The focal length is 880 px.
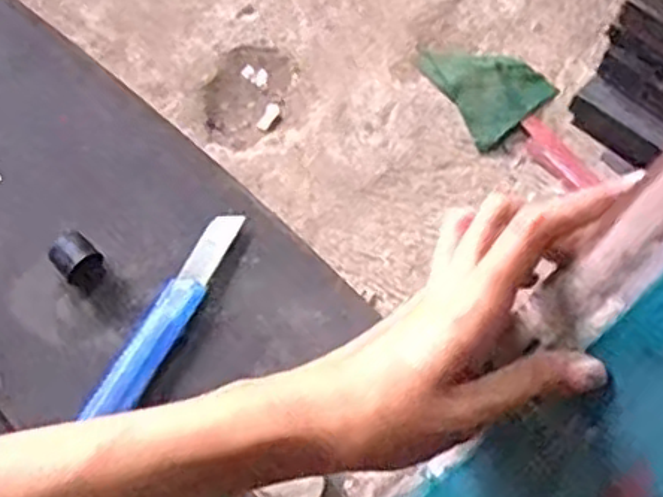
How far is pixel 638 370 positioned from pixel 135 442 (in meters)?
0.17

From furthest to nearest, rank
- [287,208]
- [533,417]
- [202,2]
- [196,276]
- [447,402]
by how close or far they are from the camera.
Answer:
[202,2], [287,208], [196,276], [533,417], [447,402]

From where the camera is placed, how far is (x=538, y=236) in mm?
306

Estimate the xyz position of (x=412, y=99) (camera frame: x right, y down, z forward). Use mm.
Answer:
(57, -106, 622)

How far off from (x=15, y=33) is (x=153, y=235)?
16.9 centimetres

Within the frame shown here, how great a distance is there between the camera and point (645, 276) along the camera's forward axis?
0.29 metres

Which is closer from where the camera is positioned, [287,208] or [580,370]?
[580,370]

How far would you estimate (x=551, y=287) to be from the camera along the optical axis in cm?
32.0

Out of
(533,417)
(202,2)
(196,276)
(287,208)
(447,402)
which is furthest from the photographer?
(202,2)

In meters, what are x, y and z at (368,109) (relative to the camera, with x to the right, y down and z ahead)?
(0.026, -0.099, 0.623)

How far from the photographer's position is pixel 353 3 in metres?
0.66

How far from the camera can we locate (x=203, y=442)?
0.29 meters

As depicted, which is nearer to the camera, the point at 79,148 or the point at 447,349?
the point at 447,349

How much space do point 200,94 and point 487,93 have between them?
0.678 feet

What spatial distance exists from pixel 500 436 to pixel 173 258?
0.768 feet

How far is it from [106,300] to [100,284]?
1.0 cm

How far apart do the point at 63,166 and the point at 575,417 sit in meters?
0.35

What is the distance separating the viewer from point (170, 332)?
50.0 centimetres

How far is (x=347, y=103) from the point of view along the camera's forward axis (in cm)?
62.7

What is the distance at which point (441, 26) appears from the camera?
64.4 cm

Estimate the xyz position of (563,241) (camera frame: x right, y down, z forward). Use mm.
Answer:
(81, -3, 311)

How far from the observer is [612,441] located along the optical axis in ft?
1.06

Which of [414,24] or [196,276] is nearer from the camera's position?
[196,276]
